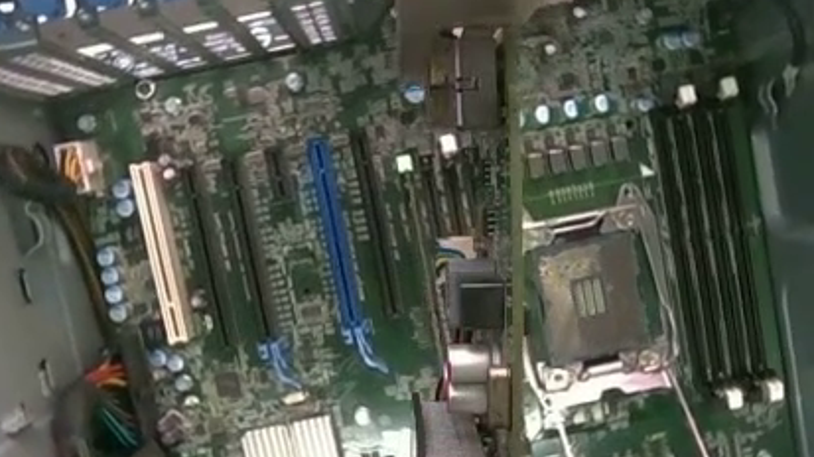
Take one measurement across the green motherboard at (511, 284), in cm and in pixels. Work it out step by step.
Physical span: about 30.4 cm
Endpoints: (154, 378), (760, 220)
Apparent span = sqrt((760 - 154)^2 + (378 - 220)^2) = 626 px
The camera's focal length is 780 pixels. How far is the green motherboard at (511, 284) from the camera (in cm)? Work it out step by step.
Depth = focal length * physical span / apparent span = 780 * 30.4 / 626 = 37.9 cm
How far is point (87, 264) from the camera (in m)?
0.367
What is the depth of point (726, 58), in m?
0.371
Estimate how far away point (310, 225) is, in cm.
37.3
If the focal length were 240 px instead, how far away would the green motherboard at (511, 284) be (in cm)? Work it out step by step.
Depth = focal length * physical span / apparent span = 240 * 30.4 / 626 = 11.7 cm
